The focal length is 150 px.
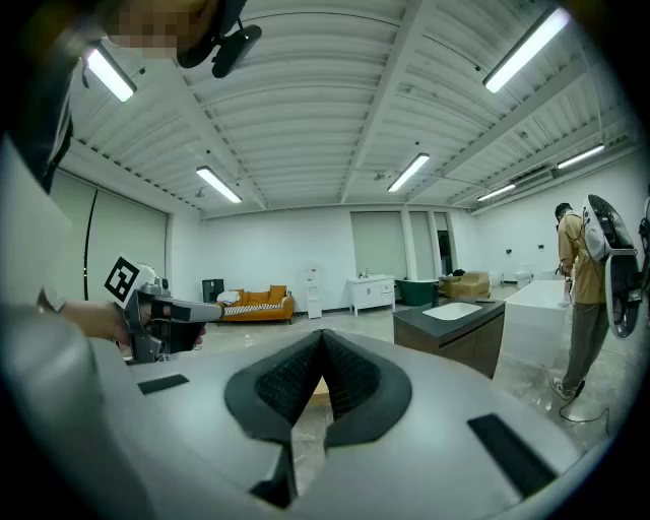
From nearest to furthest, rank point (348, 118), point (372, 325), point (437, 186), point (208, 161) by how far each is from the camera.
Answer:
point (348, 118), point (208, 161), point (372, 325), point (437, 186)

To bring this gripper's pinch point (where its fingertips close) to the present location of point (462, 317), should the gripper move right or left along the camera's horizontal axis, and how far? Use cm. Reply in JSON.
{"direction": "right", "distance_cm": 88.6}

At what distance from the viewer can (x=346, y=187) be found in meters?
3.015

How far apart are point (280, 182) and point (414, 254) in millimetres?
3937

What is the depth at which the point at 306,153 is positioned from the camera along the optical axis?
2146 millimetres

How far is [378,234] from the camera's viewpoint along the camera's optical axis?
411.9 centimetres

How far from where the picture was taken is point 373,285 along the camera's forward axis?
3.351 metres

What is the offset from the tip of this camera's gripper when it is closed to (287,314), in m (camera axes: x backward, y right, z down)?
(-3.036, -0.807, 1.203)

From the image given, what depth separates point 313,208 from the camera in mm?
3900

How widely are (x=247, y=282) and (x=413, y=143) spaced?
4.521m

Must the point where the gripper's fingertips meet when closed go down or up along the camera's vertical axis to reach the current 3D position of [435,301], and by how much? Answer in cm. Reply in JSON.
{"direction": "down", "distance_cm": 32.4}

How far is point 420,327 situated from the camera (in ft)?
2.555

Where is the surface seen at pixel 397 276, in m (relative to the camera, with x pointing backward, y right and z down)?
(-4.060, 2.040, 0.573)

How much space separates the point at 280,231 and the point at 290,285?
55.52 inches

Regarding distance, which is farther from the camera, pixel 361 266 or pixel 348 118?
pixel 361 266

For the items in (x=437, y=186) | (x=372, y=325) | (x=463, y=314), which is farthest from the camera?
(x=437, y=186)

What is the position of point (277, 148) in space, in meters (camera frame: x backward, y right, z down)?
(-1.947, -0.711, -1.608)

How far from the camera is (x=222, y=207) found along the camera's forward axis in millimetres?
3547

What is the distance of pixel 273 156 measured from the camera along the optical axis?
6.946 feet

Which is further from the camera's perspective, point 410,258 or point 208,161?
point 410,258

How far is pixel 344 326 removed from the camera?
2.738 meters

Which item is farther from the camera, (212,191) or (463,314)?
(212,191)

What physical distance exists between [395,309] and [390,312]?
0.245 metres

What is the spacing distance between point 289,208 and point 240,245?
5.297ft

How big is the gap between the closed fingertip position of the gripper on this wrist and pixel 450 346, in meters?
0.977

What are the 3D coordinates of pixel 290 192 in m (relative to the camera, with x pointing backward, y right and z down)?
(-3.374, -0.807, -1.502)

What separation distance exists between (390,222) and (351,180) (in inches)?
81.84
